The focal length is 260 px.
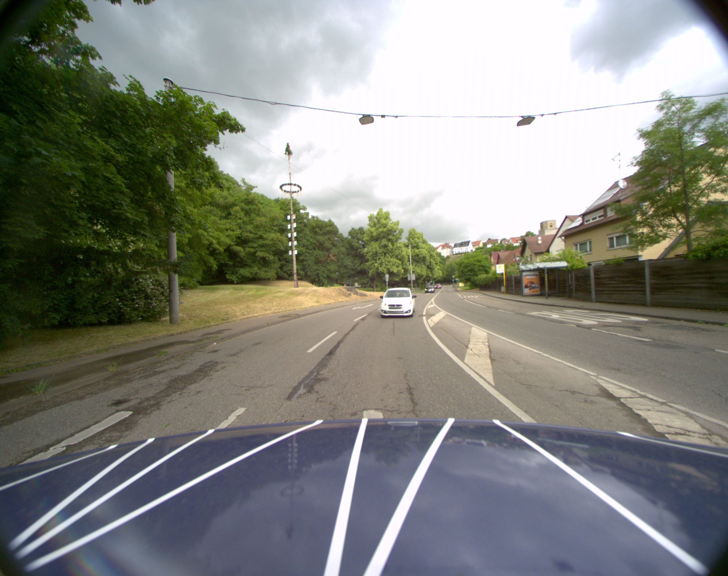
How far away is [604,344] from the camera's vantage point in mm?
6854

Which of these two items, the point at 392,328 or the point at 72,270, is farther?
the point at 392,328

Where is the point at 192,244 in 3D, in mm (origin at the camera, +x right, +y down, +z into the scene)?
(-15399, -4111, 22781)

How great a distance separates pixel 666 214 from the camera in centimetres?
1110

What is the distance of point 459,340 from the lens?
770 cm

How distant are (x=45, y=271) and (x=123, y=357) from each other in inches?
98.0

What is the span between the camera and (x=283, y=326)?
11.5 metres

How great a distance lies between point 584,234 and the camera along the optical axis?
27914 millimetres

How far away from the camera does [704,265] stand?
30.5 feet

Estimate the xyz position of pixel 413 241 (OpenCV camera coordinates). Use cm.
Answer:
(1139, -1167, 6007)

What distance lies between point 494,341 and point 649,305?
9707 mm

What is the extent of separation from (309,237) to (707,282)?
1830 inches

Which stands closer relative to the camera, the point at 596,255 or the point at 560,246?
the point at 596,255

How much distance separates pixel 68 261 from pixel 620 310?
19.7 metres

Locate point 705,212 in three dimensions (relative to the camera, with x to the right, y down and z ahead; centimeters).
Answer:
(1358, -312, 1022)

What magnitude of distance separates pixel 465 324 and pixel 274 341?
7.40 metres

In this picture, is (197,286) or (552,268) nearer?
(552,268)

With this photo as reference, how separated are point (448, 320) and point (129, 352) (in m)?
11.4

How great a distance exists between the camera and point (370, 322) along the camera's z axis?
1220cm

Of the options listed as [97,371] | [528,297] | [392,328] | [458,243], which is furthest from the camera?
[458,243]

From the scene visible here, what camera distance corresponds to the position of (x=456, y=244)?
37.1 metres

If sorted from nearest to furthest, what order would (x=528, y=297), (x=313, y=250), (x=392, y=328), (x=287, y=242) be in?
(x=392, y=328), (x=528, y=297), (x=287, y=242), (x=313, y=250)

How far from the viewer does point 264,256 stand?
124ft
